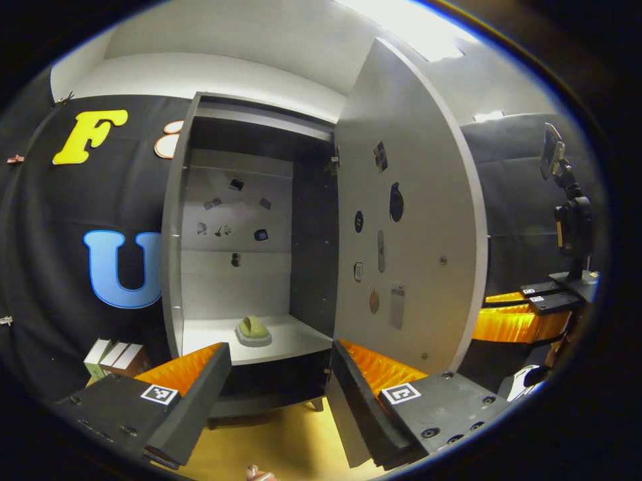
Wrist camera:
further back: the white shelf at (x=288, y=337) or the point at (x=271, y=316): The point at (x=271, y=316)
distance from camera to the point at (x=261, y=117): 16.3 inches
lens-to-point at (x=279, y=178) distance: 28.2 inches
depth reading for the point at (x=130, y=214): 20.6 inches
farther target (the point at (x=169, y=137), the point at (x=119, y=345)): The point at (x=169, y=137)
straight-line distance the point at (x=261, y=117) to the white shelf at (x=288, y=337): 24.3 inches
measured depth of the point at (x=346, y=123): 17.7 inches
